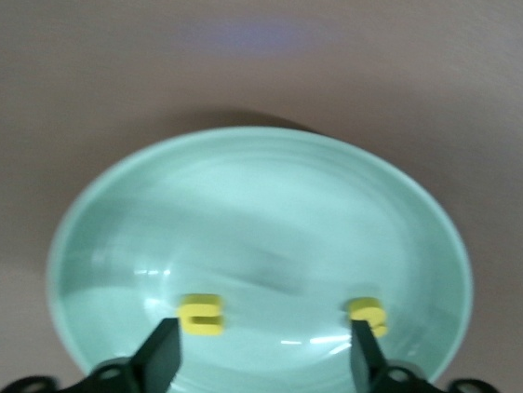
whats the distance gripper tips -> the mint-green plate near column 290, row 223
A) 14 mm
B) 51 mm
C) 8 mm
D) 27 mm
B) 51 mm
